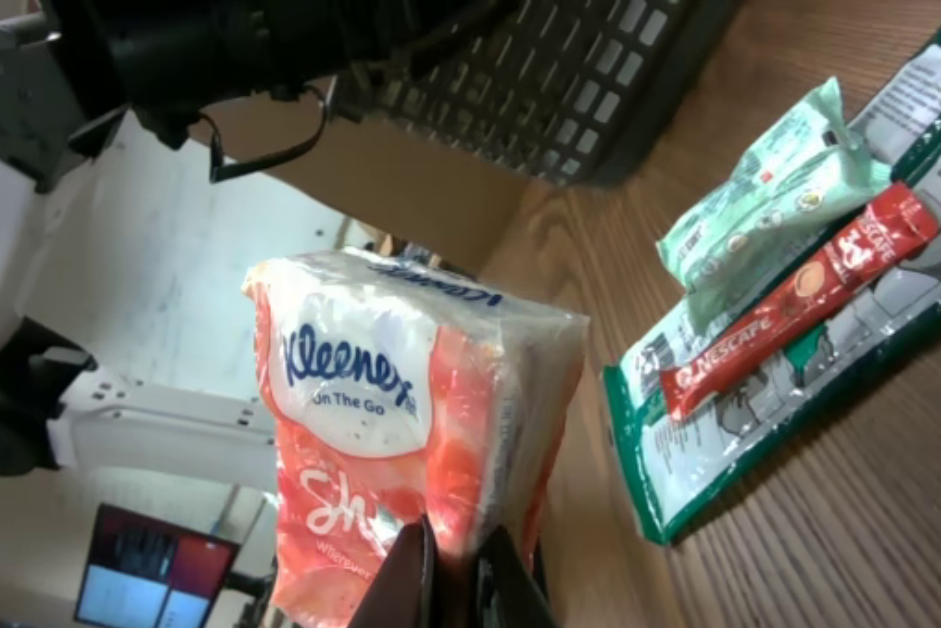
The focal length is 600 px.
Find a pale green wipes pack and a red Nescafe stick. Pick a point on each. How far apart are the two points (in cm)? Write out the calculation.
Pale green wipes pack: pixel (769, 176), depth ≈ 30.5 cm
Red Nescafe stick: pixel (797, 299), depth ≈ 27.7 cm
Gap across the image ≈ 6.4 cm
Depth gap = 30.5 - 27.7 = 2.8 cm
Distance = √(gap across the image² + depth gap²) = √(6.4² + 2.8²) = 7.0 cm
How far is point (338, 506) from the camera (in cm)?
10.1
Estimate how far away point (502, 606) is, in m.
0.066
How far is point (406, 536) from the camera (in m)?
0.086
